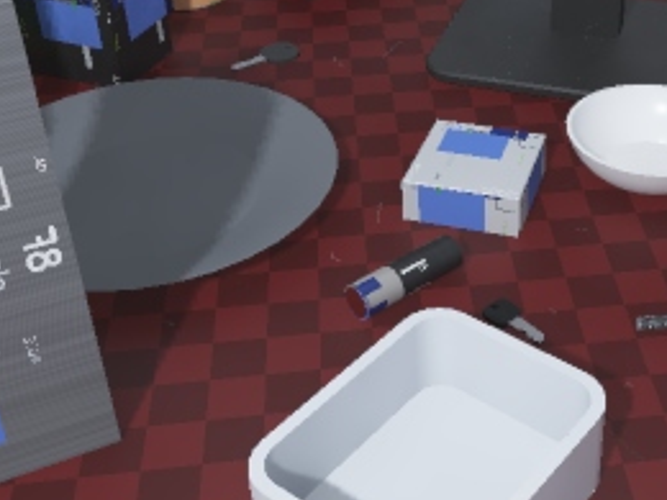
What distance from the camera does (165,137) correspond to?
804mm

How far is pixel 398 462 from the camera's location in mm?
556

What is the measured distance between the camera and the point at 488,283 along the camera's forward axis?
66.0 centimetres

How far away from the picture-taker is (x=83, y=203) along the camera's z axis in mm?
747

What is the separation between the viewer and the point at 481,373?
22.46 inches

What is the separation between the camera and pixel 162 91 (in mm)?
826

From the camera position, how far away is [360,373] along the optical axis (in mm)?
541

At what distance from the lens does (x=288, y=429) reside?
51.6 centimetres
